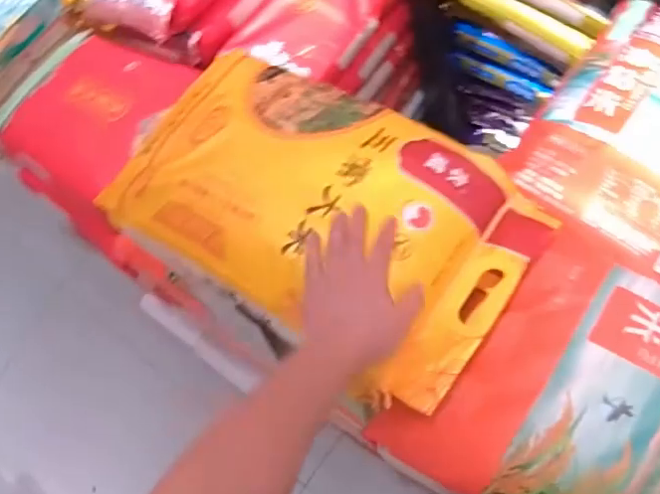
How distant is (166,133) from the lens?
79.9 cm

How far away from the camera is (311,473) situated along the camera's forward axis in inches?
66.21

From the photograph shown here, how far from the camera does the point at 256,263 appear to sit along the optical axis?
0.67m

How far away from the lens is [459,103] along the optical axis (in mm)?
1835

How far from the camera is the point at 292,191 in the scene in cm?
69.0

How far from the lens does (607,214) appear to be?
32.15 inches

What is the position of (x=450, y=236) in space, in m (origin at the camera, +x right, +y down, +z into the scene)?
(0.130, -0.013, 0.664)

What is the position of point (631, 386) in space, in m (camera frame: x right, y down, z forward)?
(0.329, 0.142, 0.600)

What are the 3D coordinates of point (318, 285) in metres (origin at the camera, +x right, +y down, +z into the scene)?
(-0.011, 0.039, 0.628)

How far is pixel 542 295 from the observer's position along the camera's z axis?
2.330 feet

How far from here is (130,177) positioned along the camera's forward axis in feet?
2.58

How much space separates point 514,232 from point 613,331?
163 mm

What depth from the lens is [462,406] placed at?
669 mm
